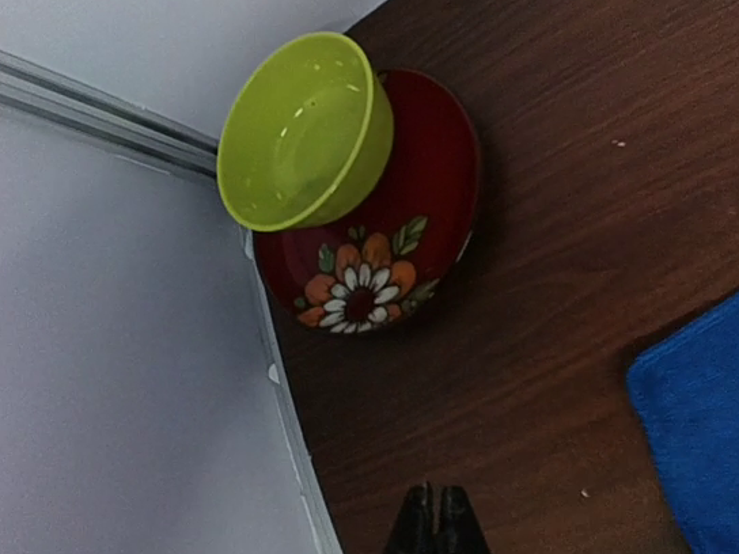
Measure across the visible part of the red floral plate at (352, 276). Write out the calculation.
Real size ≈ 14.5 cm
Edge pixels: (299, 320), (464, 111)
Size in the image = √((464 - 299)² + (320 - 111)²) = 266 px
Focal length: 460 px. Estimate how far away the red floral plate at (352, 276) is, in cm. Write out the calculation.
Depth = focal length × real size / size in the image = 460 × 14.5 / 266 = 25.1 cm
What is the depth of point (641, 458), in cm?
17.4
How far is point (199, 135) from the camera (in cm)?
35.0
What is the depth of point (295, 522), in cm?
28.0
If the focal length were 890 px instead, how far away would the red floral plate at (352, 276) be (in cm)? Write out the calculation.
Depth = focal length × real size / size in the image = 890 × 14.5 / 266 = 48.5 cm
